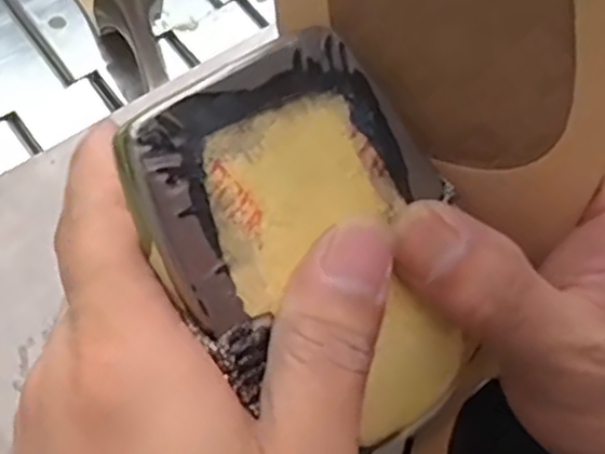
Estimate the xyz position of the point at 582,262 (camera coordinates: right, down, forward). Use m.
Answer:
(0.073, 0.010, 0.202)

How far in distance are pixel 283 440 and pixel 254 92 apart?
2.96 inches

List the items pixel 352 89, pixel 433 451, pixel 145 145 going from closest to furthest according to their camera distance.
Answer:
pixel 145 145 < pixel 352 89 < pixel 433 451

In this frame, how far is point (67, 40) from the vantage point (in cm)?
53.2

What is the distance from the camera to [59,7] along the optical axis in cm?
54.2

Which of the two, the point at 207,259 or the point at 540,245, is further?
the point at 540,245

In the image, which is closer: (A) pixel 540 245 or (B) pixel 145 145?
(B) pixel 145 145

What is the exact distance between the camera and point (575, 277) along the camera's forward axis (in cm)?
20.2

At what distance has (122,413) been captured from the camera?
14.4 cm

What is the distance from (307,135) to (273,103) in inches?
0.46

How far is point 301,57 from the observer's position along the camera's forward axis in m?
0.172

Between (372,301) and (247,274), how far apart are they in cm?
2.9

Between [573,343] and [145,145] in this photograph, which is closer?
[145,145]

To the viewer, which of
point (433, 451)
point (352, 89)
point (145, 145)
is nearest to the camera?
point (145, 145)

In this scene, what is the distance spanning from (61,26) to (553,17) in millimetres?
443

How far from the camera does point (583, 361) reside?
189 mm

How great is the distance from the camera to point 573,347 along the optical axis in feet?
0.618

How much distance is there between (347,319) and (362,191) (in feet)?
0.119

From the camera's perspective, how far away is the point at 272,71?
167 mm

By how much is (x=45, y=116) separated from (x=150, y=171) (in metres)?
0.379

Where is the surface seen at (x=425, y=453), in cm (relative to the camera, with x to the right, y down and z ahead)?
(4.8, 8.9, 28.8)

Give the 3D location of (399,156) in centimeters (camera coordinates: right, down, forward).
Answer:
(2.4, -1.7, 19.0)

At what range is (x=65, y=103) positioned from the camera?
19.88 inches
